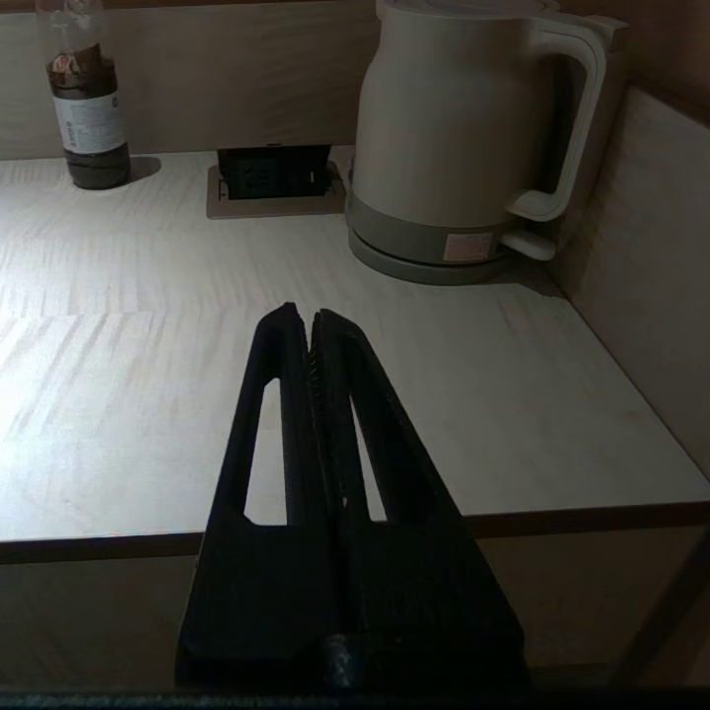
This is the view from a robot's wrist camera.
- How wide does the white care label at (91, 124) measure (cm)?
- 6.0 centimeters.
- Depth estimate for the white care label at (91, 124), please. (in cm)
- 61.3 centimeters.
